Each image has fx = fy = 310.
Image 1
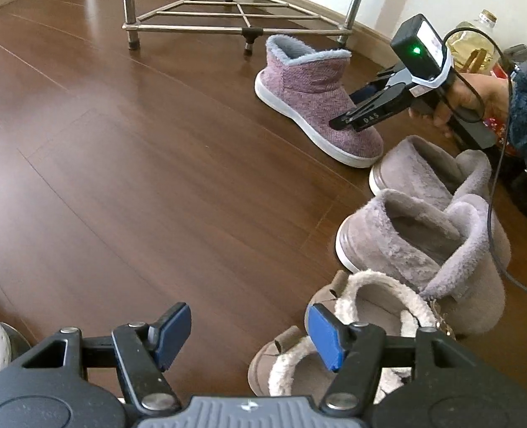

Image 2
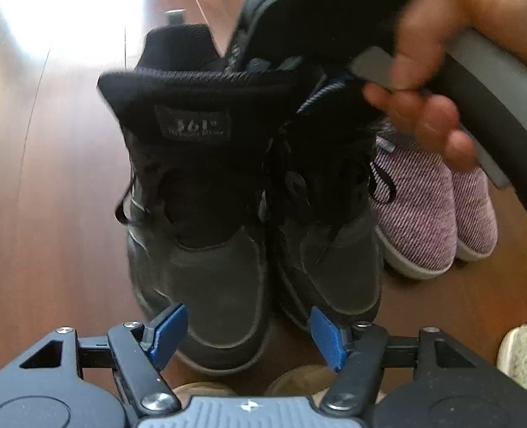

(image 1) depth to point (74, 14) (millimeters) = 658
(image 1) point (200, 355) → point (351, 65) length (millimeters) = 652
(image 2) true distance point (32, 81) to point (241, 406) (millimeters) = 460
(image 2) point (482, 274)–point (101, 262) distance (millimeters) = 397
